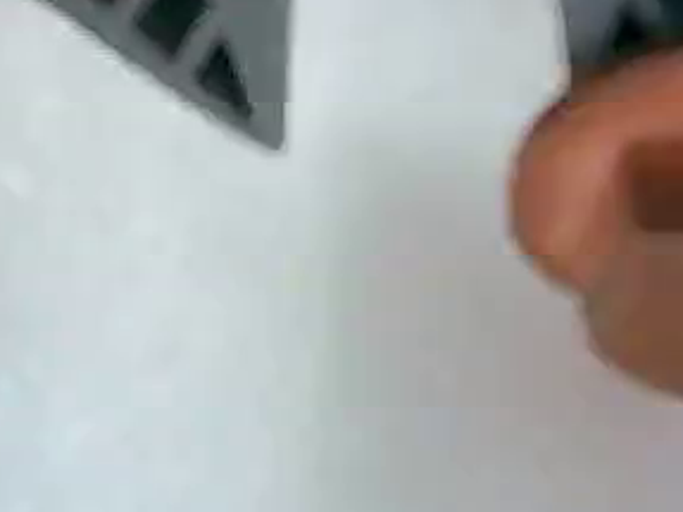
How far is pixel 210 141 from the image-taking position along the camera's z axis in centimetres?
15.3

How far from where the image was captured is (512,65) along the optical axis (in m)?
0.156

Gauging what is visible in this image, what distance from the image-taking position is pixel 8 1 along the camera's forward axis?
0.475 feet

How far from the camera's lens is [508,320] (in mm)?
166

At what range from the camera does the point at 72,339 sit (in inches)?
6.28

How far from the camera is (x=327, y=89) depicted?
0.153 meters

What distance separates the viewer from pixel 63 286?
0.515ft
